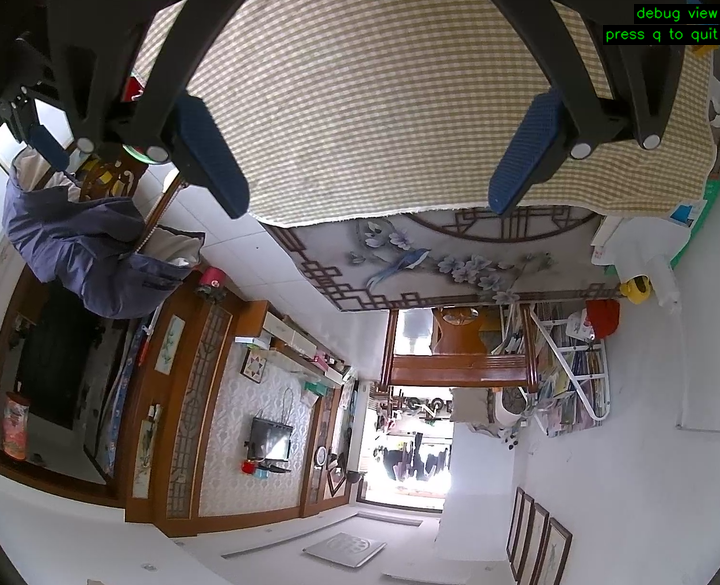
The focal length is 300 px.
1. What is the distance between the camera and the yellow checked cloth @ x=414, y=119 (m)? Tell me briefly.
0.32 m, roughly.
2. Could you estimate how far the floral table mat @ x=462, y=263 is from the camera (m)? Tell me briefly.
Somewhere near 0.57 m.
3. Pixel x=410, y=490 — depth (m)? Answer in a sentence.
It's roughly 4.37 m from the lens.
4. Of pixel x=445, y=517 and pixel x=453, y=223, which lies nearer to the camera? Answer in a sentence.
Pretty sure it's pixel x=453, y=223.
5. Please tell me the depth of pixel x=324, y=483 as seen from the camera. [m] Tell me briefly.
Approximately 3.88 m.
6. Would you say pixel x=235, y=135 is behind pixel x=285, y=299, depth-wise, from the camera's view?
Nope.
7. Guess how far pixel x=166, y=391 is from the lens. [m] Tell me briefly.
Looks like 1.93 m.
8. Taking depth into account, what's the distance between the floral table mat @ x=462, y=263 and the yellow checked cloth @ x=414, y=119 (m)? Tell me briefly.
Best guess: 0.33 m.
